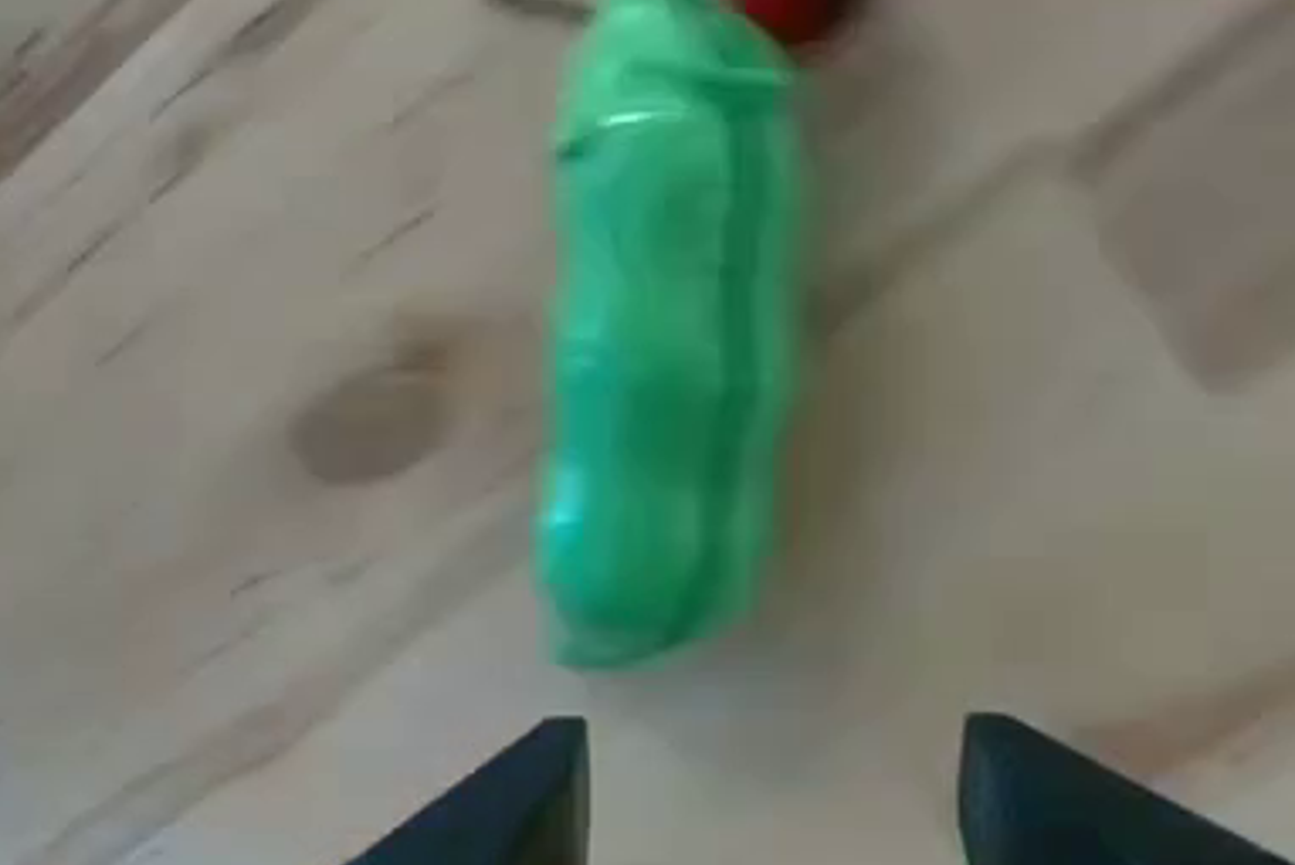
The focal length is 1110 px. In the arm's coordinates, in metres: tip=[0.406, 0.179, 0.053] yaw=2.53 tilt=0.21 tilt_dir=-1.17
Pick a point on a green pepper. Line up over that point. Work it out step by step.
Green pepper: pixel (676, 150)
Where the gripper would land: (811, 610)
Error right in the image ≈ -0.016 m
Error up in the image ≈ 0.061 m
Image right, in the arm's axes = (cos(yaw), sin(yaw)) = (cos(2.53), sin(2.53)) = (-0.819, 0.574)
Image up, in the arm's axes = (-sin(yaw), cos(yaw)) = (-0.574, -0.819)
Move = error right × image right + error up × image up = -0.016 × (-0.819, 0.574) + 0.061 × (-0.574, -0.819) = (-0.022, -0.059) m
New position = tip + move = (0.406, 0.179) + (-0.022, -0.059) = (0.384, 0.120) m
Distance to move = √((-0.022)² + (-0.059)²) = 0.063 m
Lined up before moving (within 0.02 m)? 0.063 ≥ 0.02, so no
